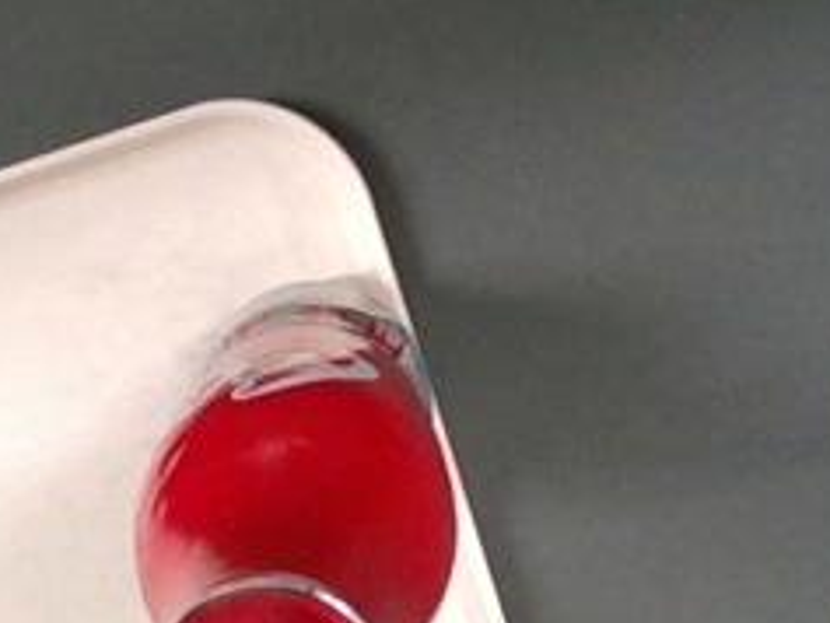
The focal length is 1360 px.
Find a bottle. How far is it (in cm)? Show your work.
Position in the image: (299, 519)
Opposite edges: (141, 579), (446, 579)
Apparent size = 446 − 141 = 305 px
Actual size ≈ 4.4 cm
Depth = focal length × actual size ÷ apparent size = 1360 × 4.4 ÷ 305 = 19.6 cm
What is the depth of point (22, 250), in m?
0.324
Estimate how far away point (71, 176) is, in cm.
32.2
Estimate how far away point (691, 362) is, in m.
0.322
